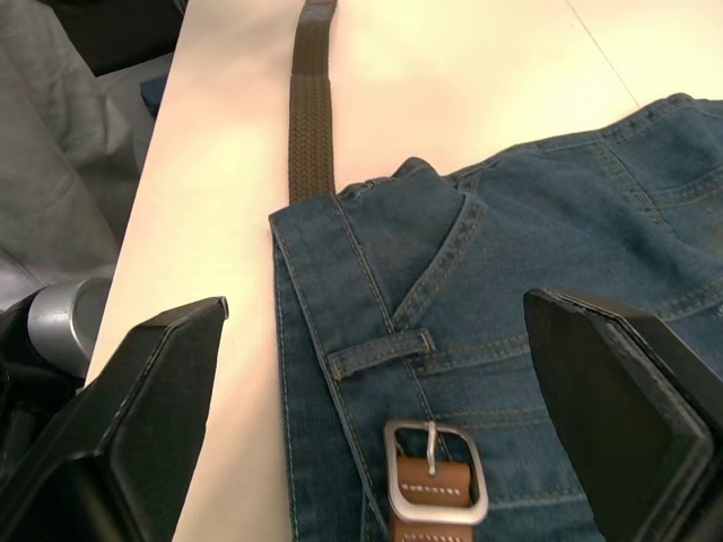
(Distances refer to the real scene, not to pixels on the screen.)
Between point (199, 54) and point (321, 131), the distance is 14.6 cm.
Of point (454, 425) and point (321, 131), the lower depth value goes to point (454, 425).
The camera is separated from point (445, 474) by 15.8 cm.
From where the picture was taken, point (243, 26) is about 35.6 cm away.
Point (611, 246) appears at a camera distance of 25.4 cm.
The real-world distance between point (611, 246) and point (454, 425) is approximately 14.8 cm.
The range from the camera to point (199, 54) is 34.7 cm.
